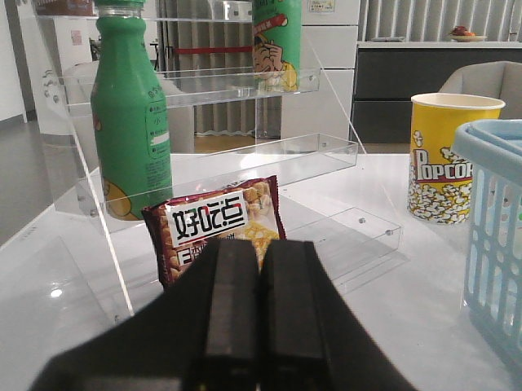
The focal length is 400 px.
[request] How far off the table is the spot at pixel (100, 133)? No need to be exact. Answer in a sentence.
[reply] It's 7 inches up.
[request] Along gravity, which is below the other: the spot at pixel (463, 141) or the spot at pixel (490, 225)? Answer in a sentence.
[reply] The spot at pixel (490, 225) is lower.
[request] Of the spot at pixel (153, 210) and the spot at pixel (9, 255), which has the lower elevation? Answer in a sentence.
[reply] The spot at pixel (9, 255) is lower.
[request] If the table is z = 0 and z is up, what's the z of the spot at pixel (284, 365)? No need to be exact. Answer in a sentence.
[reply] Its height is 8 inches.
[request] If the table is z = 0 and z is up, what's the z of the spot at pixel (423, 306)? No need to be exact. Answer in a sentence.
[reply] It's 0 inches up.
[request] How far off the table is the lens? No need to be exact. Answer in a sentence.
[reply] The camera is at 11 inches.
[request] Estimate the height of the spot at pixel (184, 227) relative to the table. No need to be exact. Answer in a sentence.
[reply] It's 4 inches up.
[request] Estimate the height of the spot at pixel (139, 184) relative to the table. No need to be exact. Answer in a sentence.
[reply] Its height is 5 inches.
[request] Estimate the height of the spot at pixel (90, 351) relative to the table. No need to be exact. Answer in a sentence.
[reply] It's 9 inches up.
